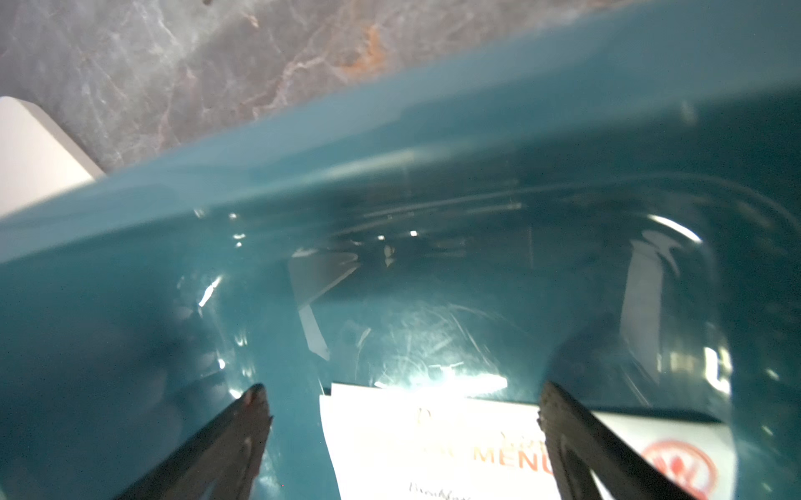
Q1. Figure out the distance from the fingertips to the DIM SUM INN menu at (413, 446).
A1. The DIM SUM INN menu at (413, 446) lies roughly 43 mm from the fingertips.

